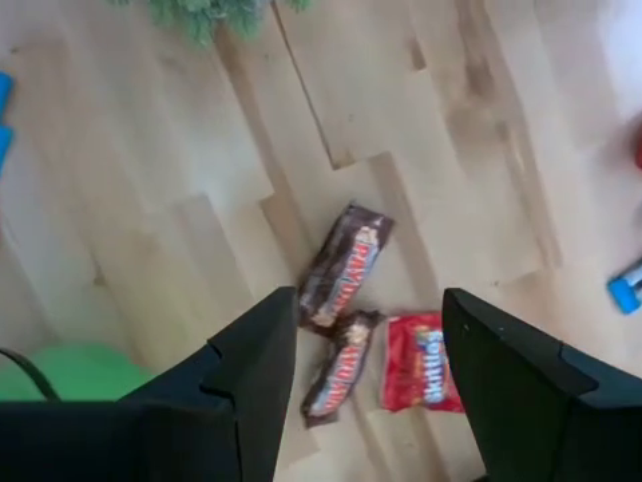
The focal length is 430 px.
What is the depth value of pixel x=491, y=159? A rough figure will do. about 32 centimetres
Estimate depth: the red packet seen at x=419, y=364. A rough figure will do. about 33 centimetres
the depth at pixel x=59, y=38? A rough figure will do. about 28 centimetres
